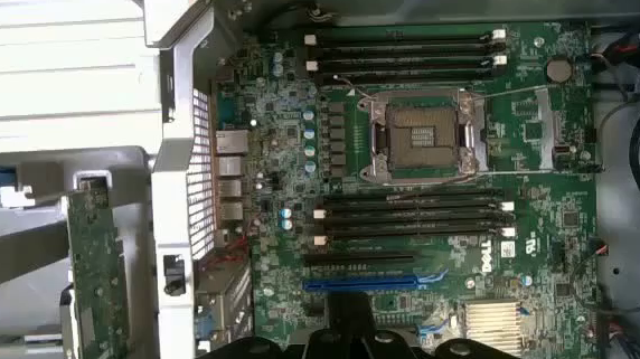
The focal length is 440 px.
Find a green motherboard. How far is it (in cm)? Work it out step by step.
Position in the image: (505, 260)
Edge pixels: (244, 211), (596, 203)
Span in pixels = sqrt((596 - 244)^2 + (211 - 203)^2) = 352 px
Real span: about 28.4 cm
Depth = focal length * real span / span in pixels = 440 * 28.4 / 352 = 35.5 cm
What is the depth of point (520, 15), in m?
0.339
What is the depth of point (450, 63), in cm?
35.2
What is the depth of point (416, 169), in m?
0.355
